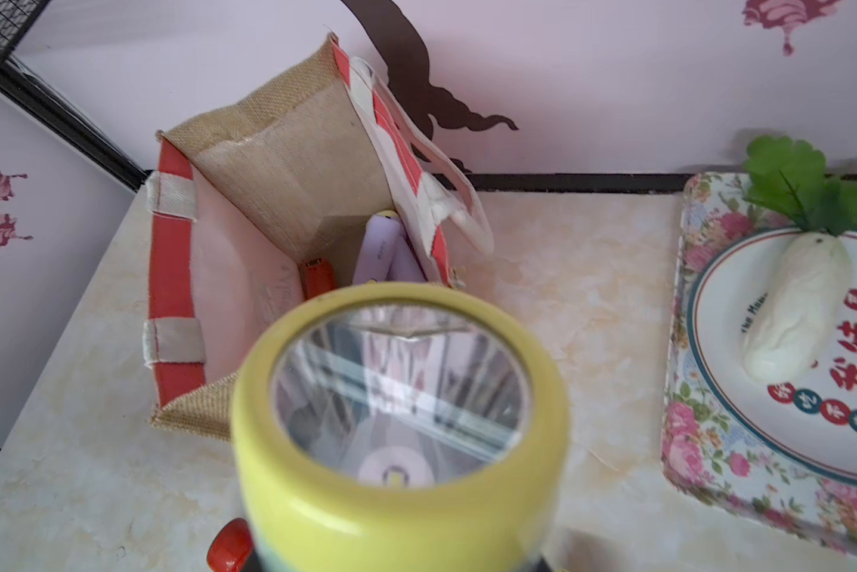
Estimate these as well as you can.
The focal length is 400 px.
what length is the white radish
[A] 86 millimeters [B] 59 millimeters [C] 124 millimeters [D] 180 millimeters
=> [C] 124 millimeters
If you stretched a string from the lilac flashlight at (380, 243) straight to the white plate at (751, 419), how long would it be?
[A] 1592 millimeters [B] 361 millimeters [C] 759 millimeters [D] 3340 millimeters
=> [B] 361 millimeters
